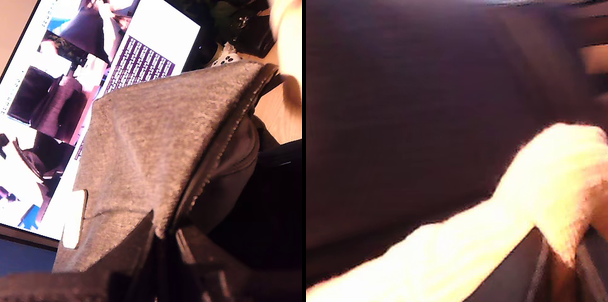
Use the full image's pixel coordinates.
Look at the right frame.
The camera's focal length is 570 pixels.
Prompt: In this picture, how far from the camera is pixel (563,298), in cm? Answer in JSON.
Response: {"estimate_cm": 11.7}

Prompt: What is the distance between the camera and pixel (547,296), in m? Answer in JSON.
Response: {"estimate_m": 0.118}

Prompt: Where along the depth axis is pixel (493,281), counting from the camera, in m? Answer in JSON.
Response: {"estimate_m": 0.102}

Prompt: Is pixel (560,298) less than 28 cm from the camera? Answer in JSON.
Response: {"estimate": true}

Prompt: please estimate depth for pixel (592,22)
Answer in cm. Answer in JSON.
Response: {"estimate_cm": 70.9}

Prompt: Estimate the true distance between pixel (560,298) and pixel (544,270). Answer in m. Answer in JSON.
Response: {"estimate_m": 0.011}

